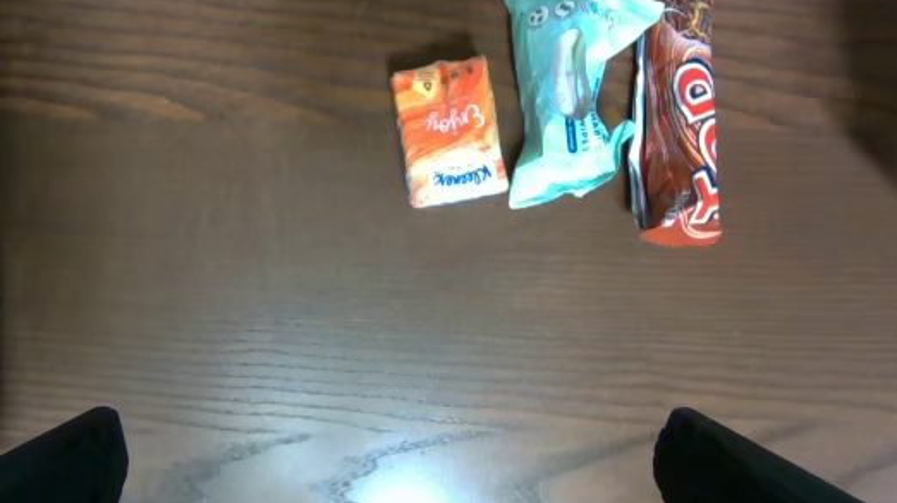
distance gripper fingertips→the small orange packet @ (440,90)? Tell me briefly.
0.232m, roughly.
distance gripper fingertips→the teal wrapper @ (581,21)? Tell me briefly.
0.259m, roughly.
